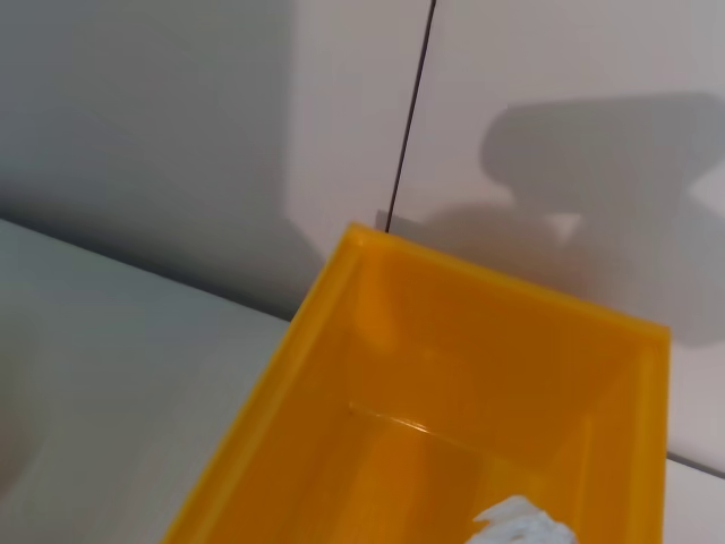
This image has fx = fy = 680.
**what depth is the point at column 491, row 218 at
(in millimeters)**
322 millimeters

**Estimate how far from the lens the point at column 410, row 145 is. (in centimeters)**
31 centimeters

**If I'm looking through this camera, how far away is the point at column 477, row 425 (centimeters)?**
35 centimeters

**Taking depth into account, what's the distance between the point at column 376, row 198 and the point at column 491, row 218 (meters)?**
0.06 meters

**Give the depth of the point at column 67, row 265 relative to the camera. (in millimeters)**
420 millimeters

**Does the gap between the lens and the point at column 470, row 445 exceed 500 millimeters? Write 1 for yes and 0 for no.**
0

